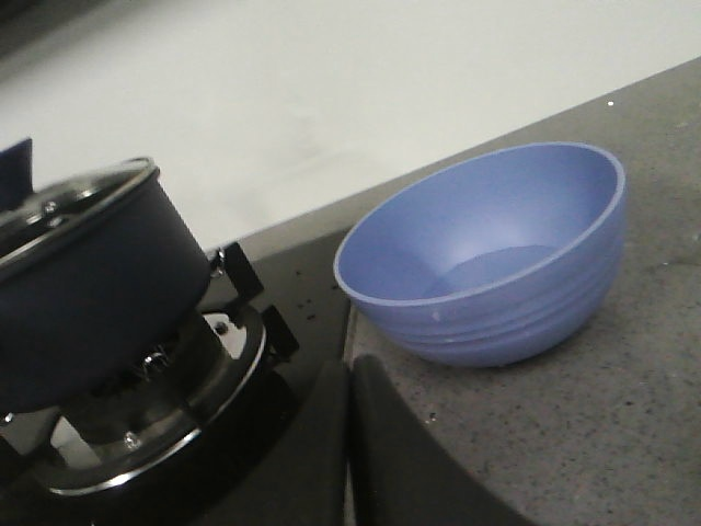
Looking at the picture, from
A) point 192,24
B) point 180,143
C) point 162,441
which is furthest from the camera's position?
point 180,143

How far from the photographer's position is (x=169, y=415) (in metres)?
0.345

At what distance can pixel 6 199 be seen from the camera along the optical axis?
0.322 metres

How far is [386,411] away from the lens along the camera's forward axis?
0.289 ft

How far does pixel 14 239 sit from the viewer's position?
0.296 m

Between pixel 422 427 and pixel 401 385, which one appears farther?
pixel 401 385

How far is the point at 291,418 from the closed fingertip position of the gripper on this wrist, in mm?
201

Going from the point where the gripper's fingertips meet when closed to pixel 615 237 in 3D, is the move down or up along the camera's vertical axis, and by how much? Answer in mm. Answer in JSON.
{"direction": "up", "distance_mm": 38}

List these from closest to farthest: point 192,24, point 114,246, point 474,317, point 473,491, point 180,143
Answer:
point 473,491 → point 474,317 → point 114,246 → point 192,24 → point 180,143

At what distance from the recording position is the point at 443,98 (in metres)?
0.561

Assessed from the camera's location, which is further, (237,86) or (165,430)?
(237,86)

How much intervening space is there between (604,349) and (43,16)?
0.596 m

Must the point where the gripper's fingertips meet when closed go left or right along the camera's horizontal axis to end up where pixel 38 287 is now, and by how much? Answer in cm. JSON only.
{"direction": "left", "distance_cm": 16.1}

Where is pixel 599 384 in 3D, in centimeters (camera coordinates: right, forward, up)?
(11.0, 24.4, -6.0)

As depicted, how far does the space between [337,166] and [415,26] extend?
0.164 m

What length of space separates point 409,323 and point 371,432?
6.16 inches

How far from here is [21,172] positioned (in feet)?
1.073

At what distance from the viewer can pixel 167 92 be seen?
57.6 centimetres

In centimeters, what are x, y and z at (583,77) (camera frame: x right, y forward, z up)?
(23.1, 54.7, 17.6)

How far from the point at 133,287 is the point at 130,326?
0.022 metres

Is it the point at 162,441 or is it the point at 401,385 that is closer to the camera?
the point at 401,385

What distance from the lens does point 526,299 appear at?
216 mm

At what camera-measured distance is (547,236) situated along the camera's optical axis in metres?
0.324

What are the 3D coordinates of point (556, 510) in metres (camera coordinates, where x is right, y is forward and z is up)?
(0.076, 0.205, -0.098)

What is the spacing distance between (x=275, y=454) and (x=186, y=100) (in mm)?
562

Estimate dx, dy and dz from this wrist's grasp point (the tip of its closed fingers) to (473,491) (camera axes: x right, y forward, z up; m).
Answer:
(0.014, -0.050, 0.002)

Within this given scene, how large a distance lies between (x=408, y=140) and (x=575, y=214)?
0.310 m
